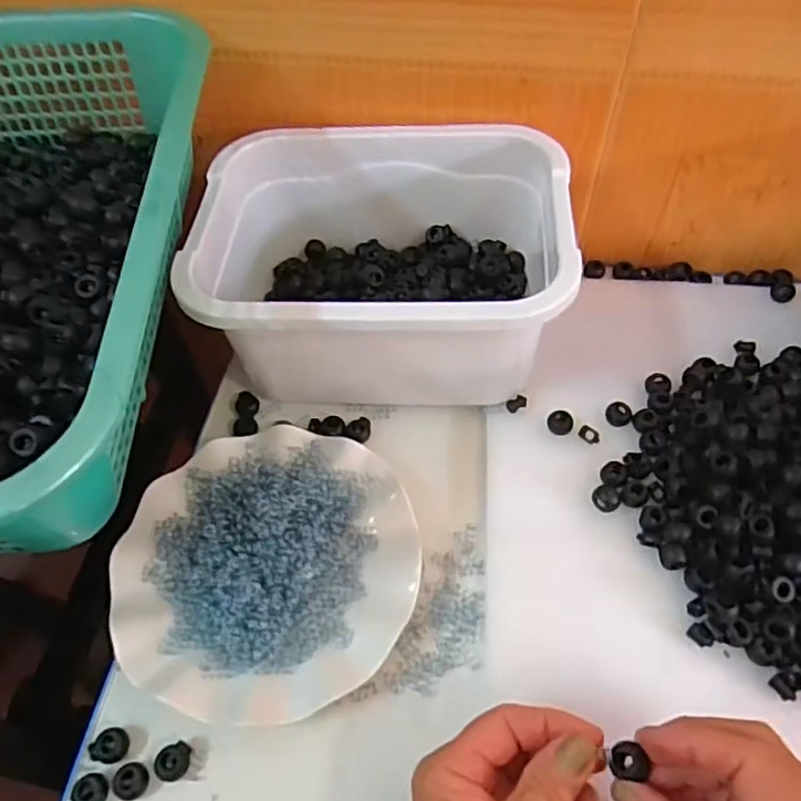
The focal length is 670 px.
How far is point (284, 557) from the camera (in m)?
0.396
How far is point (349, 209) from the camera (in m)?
0.428
